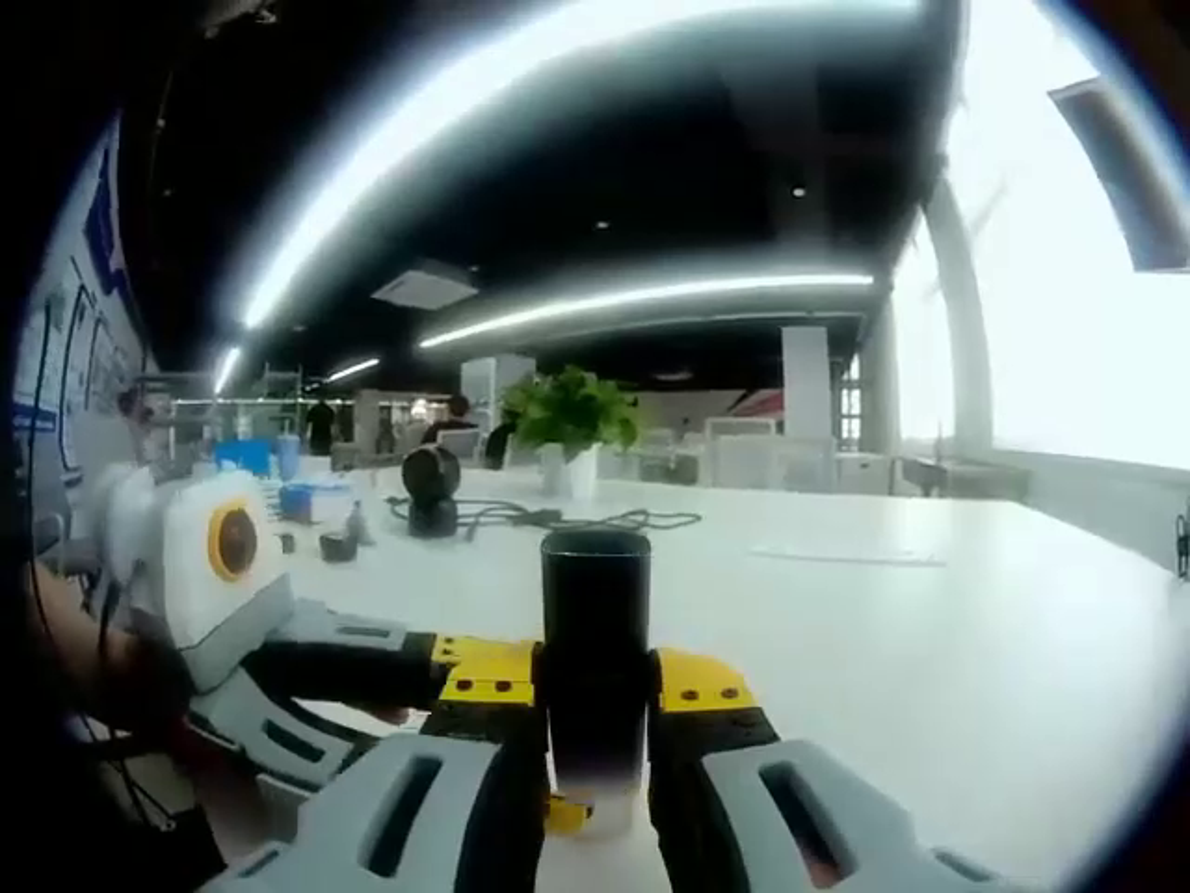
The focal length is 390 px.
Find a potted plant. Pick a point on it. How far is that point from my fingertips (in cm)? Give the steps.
Where the fingertips would meet: pixel (646, 617), depth ~ 12.8 cm
Potted plant: pixel (571, 413), depth ~ 85.7 cm
Ahead = object depth - fingertip depth = 85.7 - 12.8 = 72.9 cm
Right of the fingertips ~ -10.2 cm
Down from the fingertips ~ -14.9 cm
Straight-line distance = sqrt(ahead**2 + right**2 + down**2) = sqrt(72.9**2 + (-10.2)**2 + (-14.9)**2) = 75.1 cm
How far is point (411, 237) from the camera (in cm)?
251.5
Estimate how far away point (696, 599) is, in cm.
35.2
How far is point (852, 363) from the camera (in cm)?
407.9
